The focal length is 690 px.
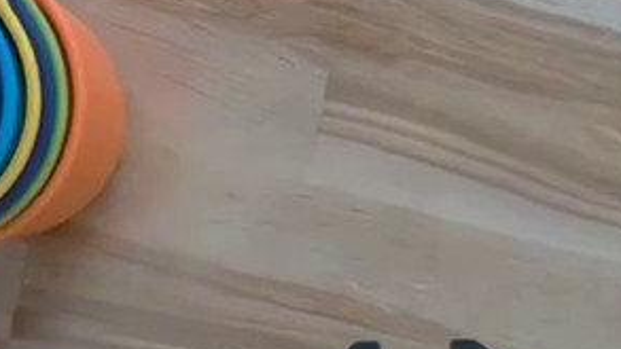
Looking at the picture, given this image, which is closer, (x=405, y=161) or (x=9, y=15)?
(x=9, y=15)

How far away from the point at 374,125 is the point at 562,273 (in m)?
0.084

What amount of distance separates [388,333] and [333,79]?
0.090 m

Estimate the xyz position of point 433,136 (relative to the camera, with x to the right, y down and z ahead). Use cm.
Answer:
(4.3, -1.3, 23.8)

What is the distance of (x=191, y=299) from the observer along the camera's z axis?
24.3 cm

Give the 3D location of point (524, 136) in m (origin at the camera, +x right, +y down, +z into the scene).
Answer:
(0.074, -0.013, 0.236)

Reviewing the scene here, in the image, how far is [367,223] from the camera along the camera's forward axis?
0.784 feet

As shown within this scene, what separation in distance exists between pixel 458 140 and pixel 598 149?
1.91 inches

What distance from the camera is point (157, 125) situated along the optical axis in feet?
0.806

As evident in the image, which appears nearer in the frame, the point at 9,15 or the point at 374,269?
the point at 9,15

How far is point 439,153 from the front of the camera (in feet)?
0.781

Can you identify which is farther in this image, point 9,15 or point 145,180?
point 145,180

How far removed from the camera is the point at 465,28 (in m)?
0.239

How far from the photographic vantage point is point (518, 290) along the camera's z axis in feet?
0.768

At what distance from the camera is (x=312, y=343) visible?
0.783ft

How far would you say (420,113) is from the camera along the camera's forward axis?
239 mm

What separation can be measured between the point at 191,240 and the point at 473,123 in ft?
0.348

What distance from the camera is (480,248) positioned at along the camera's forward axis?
0.236 m

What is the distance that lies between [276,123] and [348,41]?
0.123 feet

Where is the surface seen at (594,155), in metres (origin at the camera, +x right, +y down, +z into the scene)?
(0.099, -0.007, 0.234)

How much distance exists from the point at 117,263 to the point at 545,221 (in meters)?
0.151
